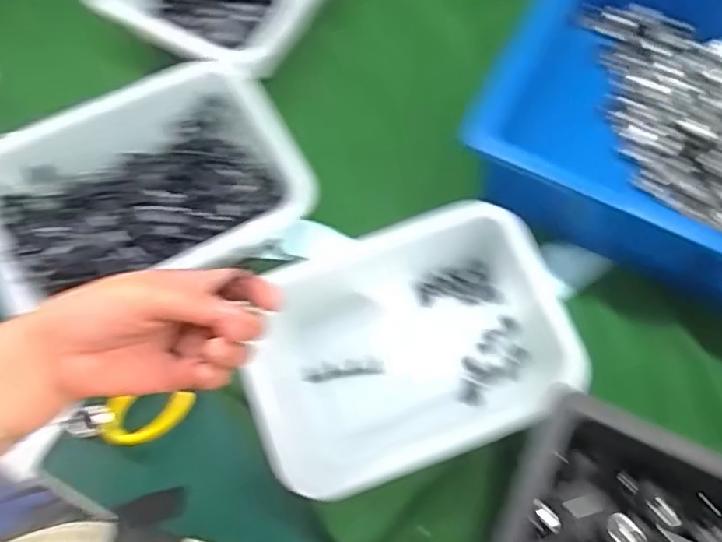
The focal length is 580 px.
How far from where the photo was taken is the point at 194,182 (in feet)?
1.868

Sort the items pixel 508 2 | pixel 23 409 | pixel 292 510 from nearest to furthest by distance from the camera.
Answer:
pixel 23 409 < pixel 292 510 < pixel 508 2

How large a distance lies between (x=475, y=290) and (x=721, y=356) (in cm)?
24.1

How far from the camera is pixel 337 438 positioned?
495 millimetres

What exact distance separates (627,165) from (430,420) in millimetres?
322

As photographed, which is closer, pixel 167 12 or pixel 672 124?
pixel 672 124

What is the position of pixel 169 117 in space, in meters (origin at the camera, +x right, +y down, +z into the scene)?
(-0.171, -0.138, 0.601)

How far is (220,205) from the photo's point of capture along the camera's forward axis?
56.4 centimetres

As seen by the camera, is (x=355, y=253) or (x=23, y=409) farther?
(x=355, y=253)

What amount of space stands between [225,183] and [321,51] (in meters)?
0.176

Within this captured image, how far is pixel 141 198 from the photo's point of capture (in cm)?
55.5

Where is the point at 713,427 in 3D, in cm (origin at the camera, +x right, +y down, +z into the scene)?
(33.4, 14.8, 49.1)

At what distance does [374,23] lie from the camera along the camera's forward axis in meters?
0.636

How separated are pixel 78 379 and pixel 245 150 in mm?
339

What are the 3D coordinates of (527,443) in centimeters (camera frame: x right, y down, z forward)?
(13.0, 13.4, 42.2)

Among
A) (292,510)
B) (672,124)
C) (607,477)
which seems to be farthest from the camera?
(672,124)

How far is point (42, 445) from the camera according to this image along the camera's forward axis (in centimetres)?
51.2

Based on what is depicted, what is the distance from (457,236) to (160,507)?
31.7cm

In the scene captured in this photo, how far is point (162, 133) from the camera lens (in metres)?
0.608

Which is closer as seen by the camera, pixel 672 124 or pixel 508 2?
pixel 672 124

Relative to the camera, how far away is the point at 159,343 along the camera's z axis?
339mm

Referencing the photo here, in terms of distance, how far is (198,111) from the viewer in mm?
604

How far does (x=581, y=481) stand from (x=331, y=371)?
0.236 metres
